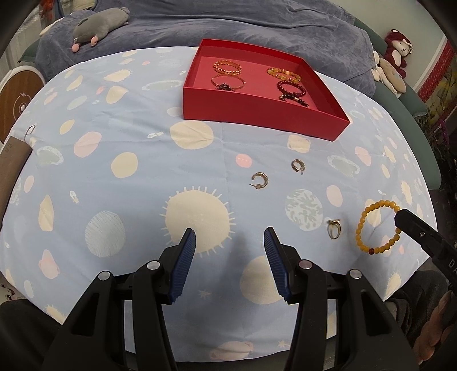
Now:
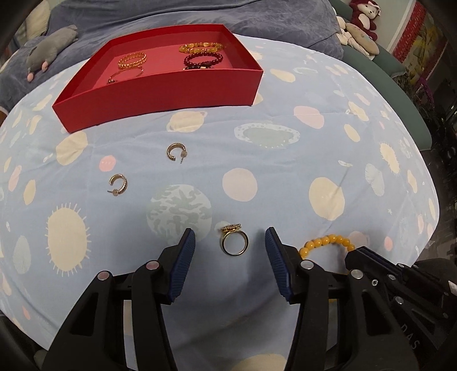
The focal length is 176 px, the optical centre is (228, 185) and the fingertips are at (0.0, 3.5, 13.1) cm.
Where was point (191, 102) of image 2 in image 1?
[297, 129]
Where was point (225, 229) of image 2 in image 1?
[331, 222]
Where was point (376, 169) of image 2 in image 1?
[398, 199]
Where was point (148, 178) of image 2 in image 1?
[282, 180]
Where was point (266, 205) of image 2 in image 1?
[347, 211]
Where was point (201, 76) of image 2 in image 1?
[307, 112]
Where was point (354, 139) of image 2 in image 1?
[387, 176]
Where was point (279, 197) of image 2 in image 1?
[352, 207]
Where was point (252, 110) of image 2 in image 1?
[333, 145]
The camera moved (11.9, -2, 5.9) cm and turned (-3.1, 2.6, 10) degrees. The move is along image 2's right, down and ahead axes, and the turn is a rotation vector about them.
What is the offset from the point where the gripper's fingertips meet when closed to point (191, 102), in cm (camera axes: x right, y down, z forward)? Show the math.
Match in image 1: (297, 129)
Lens distortion: too large to triangulate
Estimated depth ≈ 17.2 cm
Right of the camera ≈ -4.0 cm
Down from the camera ≈ -9.0 cm
From the fingertips = (right, down, depth) - fingertips = (-4.0, -9.0, 17.2) - (0.0, 3.5, 13.1) = (-4.0, -12.5, 4.1) cm
Between the fingers? no
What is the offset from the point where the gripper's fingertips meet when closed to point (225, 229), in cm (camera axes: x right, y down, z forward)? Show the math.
Match in image 1: (331, 222)
Lens distortion: too large to triangulate
Estimated depth ≈ 12.9 cm
Right of the camera = (x - centre x) × depth / focal length = (225 - 228) × 12.9 / 176 = -0.2 cm
Down from the camera = (y - centre y) × depth / focal length = (229 - 185) × 12.9 / 176 = 3.2 cm
From the fingertips = (right, down, depth) - fingertips = (-0.2, 3.2, 12.9) - (0.0, 3.5, 13.1) = (-0.2, -0.3, -0.2) cm
Between the fingers? yes
